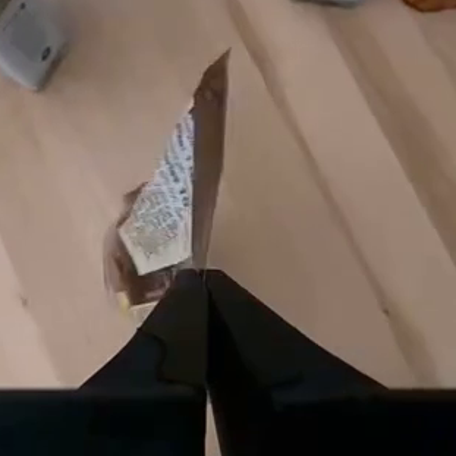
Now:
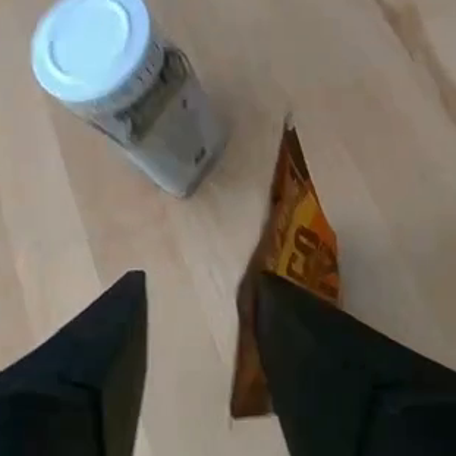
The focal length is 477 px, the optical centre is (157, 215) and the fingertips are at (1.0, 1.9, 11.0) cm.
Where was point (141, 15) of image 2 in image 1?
out of view
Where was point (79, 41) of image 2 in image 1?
out of view
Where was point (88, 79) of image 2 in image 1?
out of view
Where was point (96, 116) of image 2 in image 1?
out of view
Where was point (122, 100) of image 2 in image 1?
out of view
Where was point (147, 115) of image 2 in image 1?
out of view
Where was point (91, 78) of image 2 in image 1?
out of view
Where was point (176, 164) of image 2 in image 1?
[24, 60]
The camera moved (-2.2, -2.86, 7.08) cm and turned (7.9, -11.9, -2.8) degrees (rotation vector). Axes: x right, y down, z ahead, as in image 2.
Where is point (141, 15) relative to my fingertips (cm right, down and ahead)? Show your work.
Match in image 1: out of view, so can't triangulate
Depth ≈ 15.5 cm
Right of the camera = (x - centre x) * depth / focal length = (141 - 157) * 15.5 / 477 = -0.5 cm
Down from the camera = (y - centre y) * depth / focal length = (15 - 215) * 15.5 / 477 = -6.5 cm
Offset = (right, down, depth) - fingertips = (-0.5, -6.5, 15.5) - (1.0, 1.9, 11.0) = (-1.5, -8.4, 4.5) cm
Would closing now pinch that exact spot? no
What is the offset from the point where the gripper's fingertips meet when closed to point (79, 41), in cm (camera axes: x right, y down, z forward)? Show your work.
Match in image 1: out of view, so can't triangulate
Depth ≈ 16.0 cm
Right of the camera = (x - centre x) * depth / focal length = (79 - 157) * 16.0 / 477 = -2.6 cm
Down from the camera = (y - centre y) * depth / focal length = (41 - 215) * 16.0 / 477 = -5.8 cm
Offset = (right, down, depth) - fingertips = (-2.6, -5.8, 16.0) - (1.0, 1.9, 11.0) = (-3.6, -7.7, 5.0) cm
Would closing now pinch that exact spot? no
